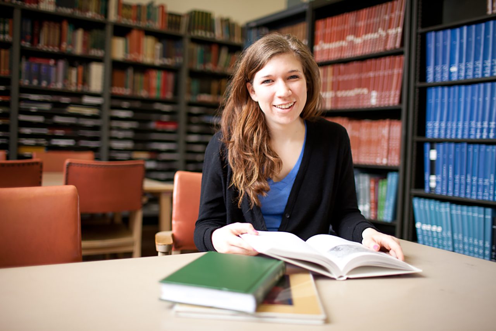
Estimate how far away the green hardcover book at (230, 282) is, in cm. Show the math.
Edge pixels: (162, 278), (267, 293)
True span ~ 17.4 cm
Apparent span = sqrt((267 - 162)**2 + (293 - 278)**2) = 106 px
Focal length ~ 410 px
Depth = focal length * true span / apparent span = 410 * 17.4 / 106 = 67.3 cm
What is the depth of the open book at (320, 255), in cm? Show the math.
Edge pixels: (240, 236), (421, 271)
True span ~ 38.8 cm
Apparent span = sqrt((421 - 240)**2 + (271 - 236)**2) = 184 px
Depth = focal length * true span / apparent span = 410 * 38.8 / 184 = 86.5 cm
